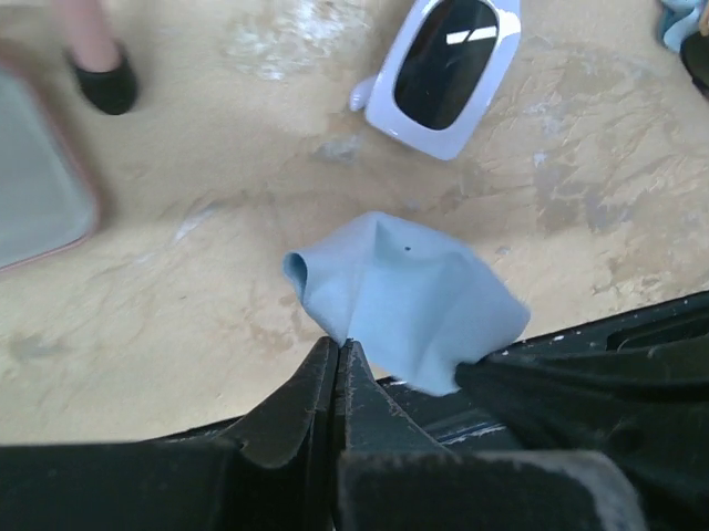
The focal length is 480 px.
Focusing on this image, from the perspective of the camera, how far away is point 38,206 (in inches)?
7.33

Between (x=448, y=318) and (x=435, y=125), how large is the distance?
0.262 ft

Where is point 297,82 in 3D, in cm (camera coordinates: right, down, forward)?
(-2.3, -7.5, 19.6)

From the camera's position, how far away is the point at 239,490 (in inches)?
1.58

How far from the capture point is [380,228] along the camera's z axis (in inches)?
7.05

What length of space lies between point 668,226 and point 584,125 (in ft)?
0.371

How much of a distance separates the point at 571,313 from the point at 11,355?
31.4 centimetres

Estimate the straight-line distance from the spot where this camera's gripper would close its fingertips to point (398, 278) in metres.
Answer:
0.044

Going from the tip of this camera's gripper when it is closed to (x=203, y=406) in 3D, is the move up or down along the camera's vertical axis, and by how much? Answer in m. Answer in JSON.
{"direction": "down", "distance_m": 0.049}

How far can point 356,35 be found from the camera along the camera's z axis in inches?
7.70

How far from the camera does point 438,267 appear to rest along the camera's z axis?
185 millimetres

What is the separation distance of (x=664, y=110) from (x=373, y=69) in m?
0.178

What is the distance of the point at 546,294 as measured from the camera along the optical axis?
11.79 inches

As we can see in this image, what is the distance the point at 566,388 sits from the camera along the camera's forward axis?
0.150 m

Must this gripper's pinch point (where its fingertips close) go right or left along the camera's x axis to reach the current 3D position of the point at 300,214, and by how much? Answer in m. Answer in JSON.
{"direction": "left", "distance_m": 0.020}

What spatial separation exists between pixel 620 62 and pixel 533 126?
2.24 inches

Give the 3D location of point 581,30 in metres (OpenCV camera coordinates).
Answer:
(0.109, -0.113, 0.226)

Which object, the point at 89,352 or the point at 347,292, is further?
the point at 89,352

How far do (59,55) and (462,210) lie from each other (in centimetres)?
18.6

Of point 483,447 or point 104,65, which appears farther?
point 483,447

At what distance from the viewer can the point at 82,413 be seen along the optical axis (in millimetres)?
233

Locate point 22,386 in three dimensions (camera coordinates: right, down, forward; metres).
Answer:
(-0.150, 0.055, 0.217)

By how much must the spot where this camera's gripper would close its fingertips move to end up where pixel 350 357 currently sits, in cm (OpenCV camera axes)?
(0.4, -0.2, -2.6)

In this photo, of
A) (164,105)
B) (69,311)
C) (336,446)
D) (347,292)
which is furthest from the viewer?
(69,311)

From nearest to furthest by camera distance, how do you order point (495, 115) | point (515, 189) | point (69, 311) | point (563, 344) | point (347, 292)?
1. point (347, 292)
2. point (69, 311)
3. point (495, 115)
4. point (515, 189)
5. point (563, 344)

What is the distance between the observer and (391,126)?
0.197 m

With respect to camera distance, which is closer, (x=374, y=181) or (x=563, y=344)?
(x=374, y=181)
